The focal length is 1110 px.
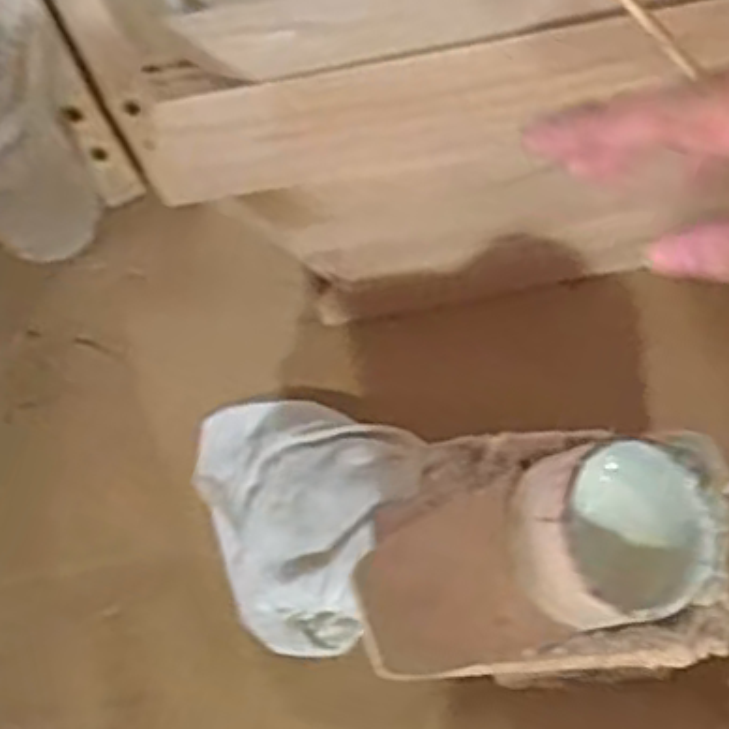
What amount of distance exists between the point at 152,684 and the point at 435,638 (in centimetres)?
27.3

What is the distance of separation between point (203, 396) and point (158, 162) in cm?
17.4

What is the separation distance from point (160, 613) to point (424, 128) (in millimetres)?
322

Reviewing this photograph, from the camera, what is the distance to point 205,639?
0.672 meters

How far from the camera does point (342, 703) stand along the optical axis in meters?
0.644

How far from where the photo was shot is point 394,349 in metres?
0.741

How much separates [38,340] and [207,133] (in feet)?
0.751

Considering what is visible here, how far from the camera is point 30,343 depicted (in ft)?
2.584

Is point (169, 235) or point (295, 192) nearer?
point (295, 192)

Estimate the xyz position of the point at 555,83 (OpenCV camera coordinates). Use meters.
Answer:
(0.104, -0.148, 0.609)

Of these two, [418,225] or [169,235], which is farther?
[169,235]

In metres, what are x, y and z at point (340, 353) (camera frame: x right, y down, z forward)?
(-0.014, -0.005, 0.751)

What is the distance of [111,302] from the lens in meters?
0.793

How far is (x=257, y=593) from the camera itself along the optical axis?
2.143 feet

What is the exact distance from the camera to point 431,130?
63.0cm

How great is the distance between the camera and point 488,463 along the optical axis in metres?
0.553

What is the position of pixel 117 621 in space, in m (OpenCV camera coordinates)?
(-0.146, 0.156, 0.685)

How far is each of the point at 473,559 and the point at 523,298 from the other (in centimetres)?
29.1

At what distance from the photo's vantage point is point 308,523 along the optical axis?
66.2cm

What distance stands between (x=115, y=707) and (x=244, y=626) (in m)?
0.088
